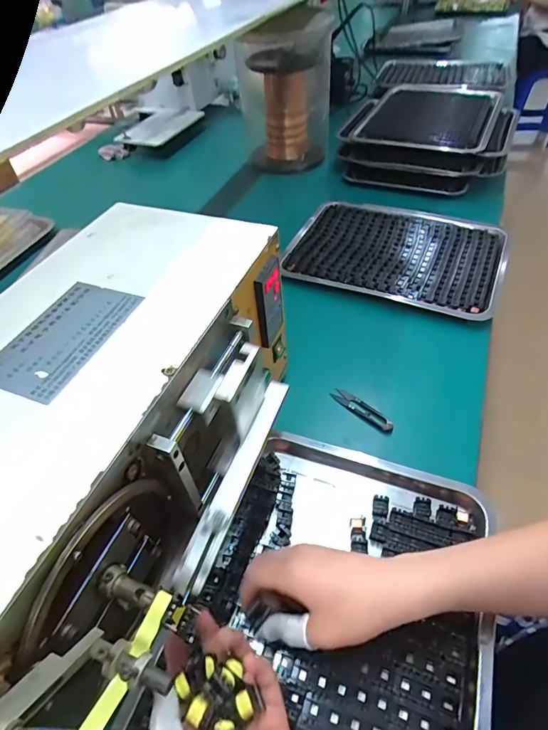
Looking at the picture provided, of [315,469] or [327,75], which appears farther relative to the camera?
[327,75]

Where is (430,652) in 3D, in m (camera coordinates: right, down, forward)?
(0.143, 0.263, 0.378)

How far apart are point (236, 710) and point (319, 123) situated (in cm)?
121.1

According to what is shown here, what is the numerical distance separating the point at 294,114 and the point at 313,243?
1.445ft

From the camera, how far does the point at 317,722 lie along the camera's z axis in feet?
1.156

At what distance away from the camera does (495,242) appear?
0.781 meters

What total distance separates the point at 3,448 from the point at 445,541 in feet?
1.375

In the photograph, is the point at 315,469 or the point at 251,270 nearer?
the point at 251,270

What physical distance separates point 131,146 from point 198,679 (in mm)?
1288

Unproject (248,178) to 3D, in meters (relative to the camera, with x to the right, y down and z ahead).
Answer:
(-0.074, -0.532, 1.179)

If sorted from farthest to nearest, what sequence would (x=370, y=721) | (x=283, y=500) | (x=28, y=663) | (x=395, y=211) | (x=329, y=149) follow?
(x=329, y=149), (x=395, y=211), (x=283, y=500), (x=370, y=721), (x=28, y=663)

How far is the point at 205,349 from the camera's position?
35.8cm

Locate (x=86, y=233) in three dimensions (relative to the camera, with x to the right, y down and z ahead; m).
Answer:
(-0.210, -0.148, 0.463)

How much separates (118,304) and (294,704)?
0.386 m

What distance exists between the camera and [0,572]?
0.229 metres

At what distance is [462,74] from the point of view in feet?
4.844

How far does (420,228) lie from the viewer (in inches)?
32.82

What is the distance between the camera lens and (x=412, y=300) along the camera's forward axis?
68.4 centimetres

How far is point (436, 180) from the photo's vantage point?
35.68 inches

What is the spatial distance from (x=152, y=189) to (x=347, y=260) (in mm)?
806

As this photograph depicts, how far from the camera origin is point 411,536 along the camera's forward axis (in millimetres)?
444

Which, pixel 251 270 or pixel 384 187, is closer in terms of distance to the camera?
pixel 251 270

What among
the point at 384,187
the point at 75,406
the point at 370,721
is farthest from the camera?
the point at 384,187
